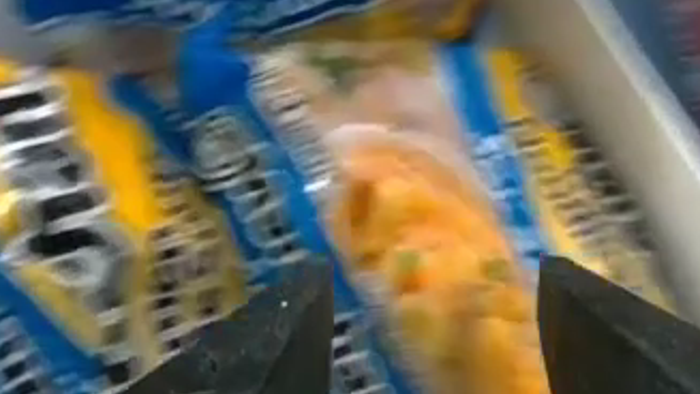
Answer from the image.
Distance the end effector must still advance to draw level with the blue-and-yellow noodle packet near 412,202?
Approx. 1.0 cm.
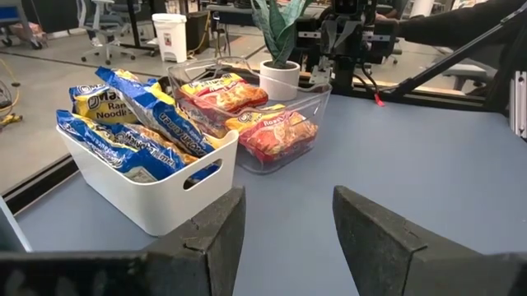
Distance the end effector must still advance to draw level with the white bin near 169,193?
Approx. 12.7 cm.
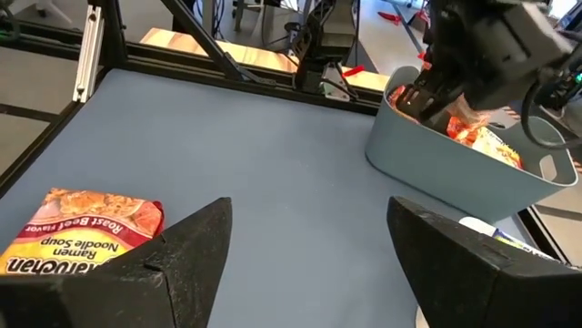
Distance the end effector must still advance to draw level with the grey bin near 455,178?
Approx. 29.3 cm.
